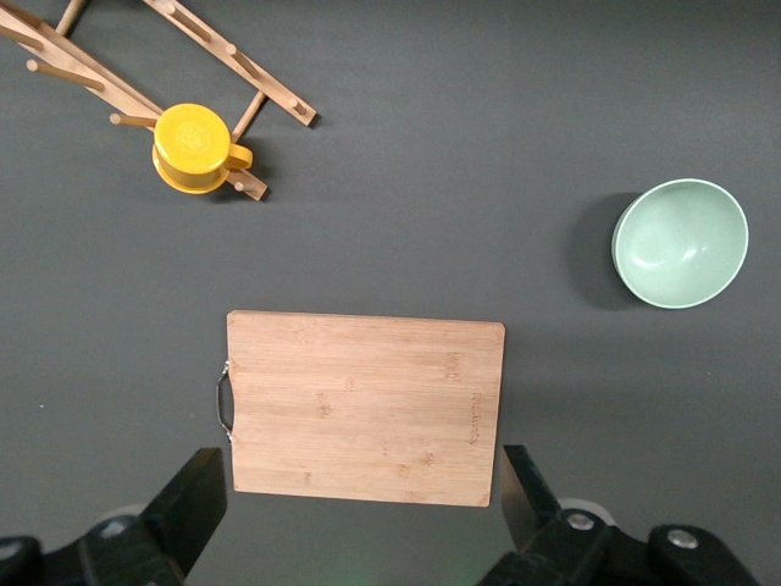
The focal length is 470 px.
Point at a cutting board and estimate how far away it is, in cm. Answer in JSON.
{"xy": [356, 408], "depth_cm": 57.9}
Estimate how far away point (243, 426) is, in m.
0.59
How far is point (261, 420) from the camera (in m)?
0.59
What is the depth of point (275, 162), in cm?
54.2
